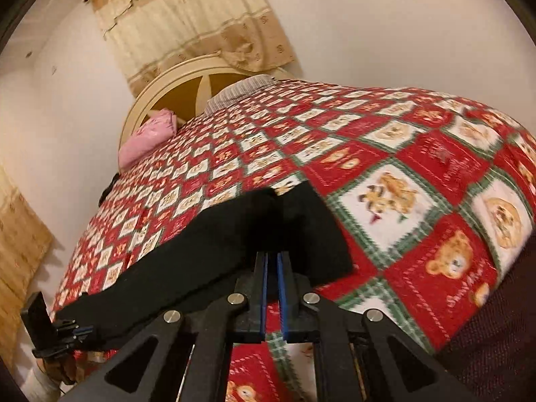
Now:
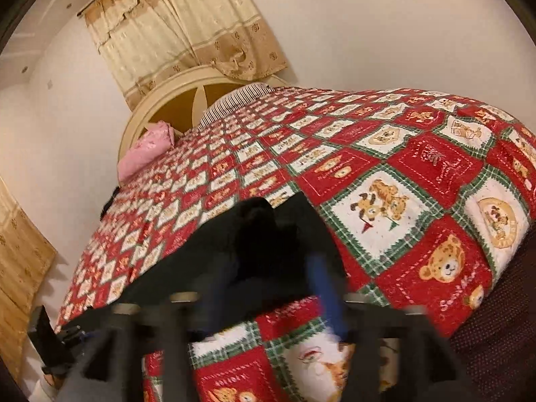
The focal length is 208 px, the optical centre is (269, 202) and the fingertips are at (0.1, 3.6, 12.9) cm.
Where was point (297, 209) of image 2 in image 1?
[303, 198]
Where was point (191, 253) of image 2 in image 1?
[191, 239]
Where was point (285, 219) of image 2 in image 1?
[291, 207]
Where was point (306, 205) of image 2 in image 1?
[312, 194]
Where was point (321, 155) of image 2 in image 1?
[328, 146]
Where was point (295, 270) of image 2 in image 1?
[301, 259]
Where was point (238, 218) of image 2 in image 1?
[244, 205]
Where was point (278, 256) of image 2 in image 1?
[285, 245]
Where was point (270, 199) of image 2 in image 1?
[274, 187]
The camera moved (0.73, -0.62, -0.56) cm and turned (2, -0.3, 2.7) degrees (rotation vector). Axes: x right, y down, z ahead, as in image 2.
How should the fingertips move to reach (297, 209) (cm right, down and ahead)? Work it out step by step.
Same point in image 1: (303, 198)
Lens distortion: small
With the camera's turn undone = (303, 198) rotated by (-2, 0.3, -2.7) degrees = (304, 204)
Parallax in x = 304 − 297 = 7 px, too small to triangulate
Estimated depth ≈ 22.2 cm
Right of the camera = (x − centre x) × depth / focal length = (297 − 269) × 22.2 / 208 = 3.0 cm
Down from the camera = (y − centre y) × depth / focal length = (209 − 202) × 22.2 / 208 = 0.7 cm
From the fingertips = (right, down, depth) − fingertips = (3.0, 0.7, 22.2) − (0.1, 3.6, 12.9) = (2.9, -2.9, 9.3) cm
Would the fingertips close on that exact spot? no
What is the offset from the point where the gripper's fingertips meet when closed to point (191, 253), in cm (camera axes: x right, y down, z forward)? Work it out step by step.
Same point in image 1: (191, 239)
Lens distortion: small
With the camera's turn undone = (191, 239) rotated by (-2, 0.3, -2.7) degrees = (194, 250)
Parallax in x = 194 − 191 = 3 px, too small to triangulate
Estimated depth ≈ 24.6 cm
Right of the camera ≈ -9.9 cm
Down from the camera ≈ 6.5 cm
From the fingertips = (right, down, depth) − fingertips = (-9.9, 6.5, 24.6) − (0.1, 3.6, 12.9) = (-10.0, 2.9, 11.7) cm
Would the fingertips close on that exact spot? no
